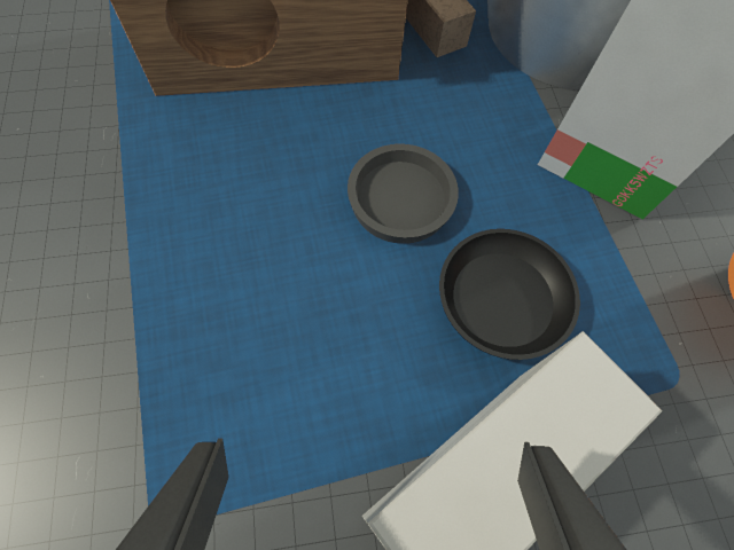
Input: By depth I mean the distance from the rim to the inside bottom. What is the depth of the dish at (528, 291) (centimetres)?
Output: Around 0.9 centimeters.
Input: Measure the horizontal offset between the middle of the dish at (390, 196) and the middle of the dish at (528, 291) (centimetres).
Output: Around 6.6 centimeters.
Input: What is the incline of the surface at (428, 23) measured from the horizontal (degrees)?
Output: Around 90 deg.
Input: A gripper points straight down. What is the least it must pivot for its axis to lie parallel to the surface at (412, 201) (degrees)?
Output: Around 90 deg.
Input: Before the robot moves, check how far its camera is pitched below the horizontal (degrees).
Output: Around 66 deg.
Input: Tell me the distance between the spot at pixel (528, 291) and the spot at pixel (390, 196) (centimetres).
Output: Around 7.5 centimeters.
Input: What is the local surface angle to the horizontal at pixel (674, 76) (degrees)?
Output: Around 90 deg.
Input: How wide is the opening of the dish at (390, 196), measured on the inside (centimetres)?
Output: Around 4.3 centimeters.
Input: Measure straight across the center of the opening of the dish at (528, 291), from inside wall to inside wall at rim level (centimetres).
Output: Around 5.4 centimeters.
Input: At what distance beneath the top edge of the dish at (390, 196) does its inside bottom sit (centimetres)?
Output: Around 0.7 centimeters.
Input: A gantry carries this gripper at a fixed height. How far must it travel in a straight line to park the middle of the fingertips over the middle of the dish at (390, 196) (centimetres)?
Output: Around 12.2 centimeters.
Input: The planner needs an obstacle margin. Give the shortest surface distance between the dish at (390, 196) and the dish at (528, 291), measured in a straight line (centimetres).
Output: Around 1.2 centimeters.
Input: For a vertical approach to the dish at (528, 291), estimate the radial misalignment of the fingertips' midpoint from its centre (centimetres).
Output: Around 9.2 centimeters.
